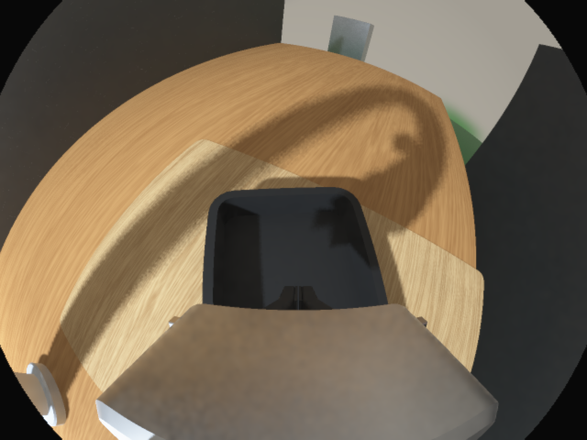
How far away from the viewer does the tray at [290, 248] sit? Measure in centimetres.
17.4
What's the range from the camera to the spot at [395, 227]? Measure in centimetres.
20.0
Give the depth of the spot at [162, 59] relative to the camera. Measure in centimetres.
35.7
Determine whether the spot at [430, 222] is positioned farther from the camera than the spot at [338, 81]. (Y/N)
N.
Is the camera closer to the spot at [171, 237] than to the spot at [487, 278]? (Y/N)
Y.
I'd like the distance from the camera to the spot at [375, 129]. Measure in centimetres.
30.5
